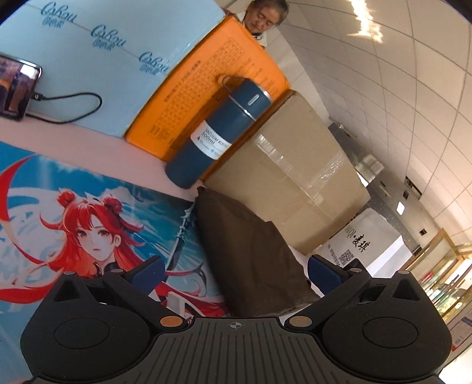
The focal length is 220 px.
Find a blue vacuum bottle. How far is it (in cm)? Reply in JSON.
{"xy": [248, 102], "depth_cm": 32.0}
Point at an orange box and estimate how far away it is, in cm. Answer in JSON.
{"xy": [192, 91], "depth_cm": 33.8}
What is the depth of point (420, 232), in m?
4.135
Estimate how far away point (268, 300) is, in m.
0.247
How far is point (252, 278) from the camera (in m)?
0.262
